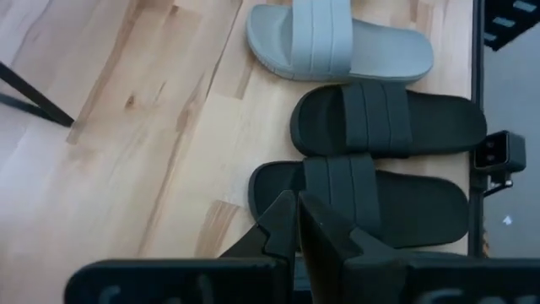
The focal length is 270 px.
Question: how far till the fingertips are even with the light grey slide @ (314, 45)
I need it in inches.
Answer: 9.9 inches.

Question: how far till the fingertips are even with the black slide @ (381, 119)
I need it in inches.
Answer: 7.9 inches.

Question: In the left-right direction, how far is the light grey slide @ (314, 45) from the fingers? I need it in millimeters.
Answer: Right 38 millimeters.

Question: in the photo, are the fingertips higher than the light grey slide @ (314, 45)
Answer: No.

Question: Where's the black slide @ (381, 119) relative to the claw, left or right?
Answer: Right.

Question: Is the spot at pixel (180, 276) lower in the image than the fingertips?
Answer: Yes.

